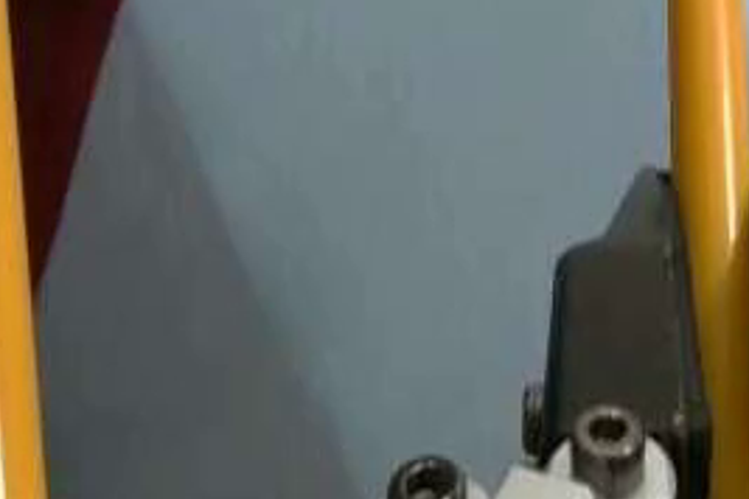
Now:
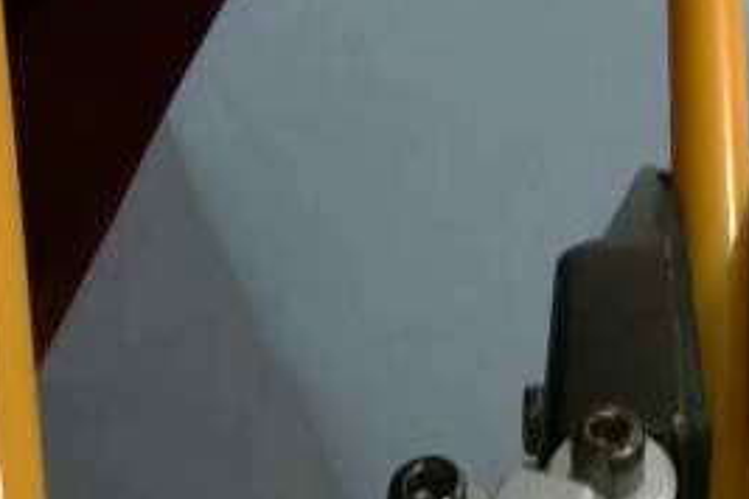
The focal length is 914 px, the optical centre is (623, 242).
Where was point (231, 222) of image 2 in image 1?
[258, 253]
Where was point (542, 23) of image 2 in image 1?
[550, 57]
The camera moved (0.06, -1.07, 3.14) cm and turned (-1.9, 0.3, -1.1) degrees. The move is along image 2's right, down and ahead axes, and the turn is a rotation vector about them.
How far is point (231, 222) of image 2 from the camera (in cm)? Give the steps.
Match in image 1: (258, 253)
Lens distortion: small
Without the rotation = (258, 253) rotated by (1.9, -0.3, 1.1) degrees = (252, 216)
Parallax in x = 252 − 231 = 21 px
Pixels from centre = 252 − 623 = -371 px
Depth = (focal length × move right − pixels from centre × move ahead) ÷ parallax = (914 × 0.06 − (-371) × 3.14) ÷ 21 = (54.84 − (-1164.94)) ÷ 21 = 1219.78 ÷ 21 = 58.1 cm
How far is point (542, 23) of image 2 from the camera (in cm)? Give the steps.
Match in image 1: (550, 57)
Lens distortion: small, but non-square pixels can throw off triangulation
Depth ≈ 55.7 cm
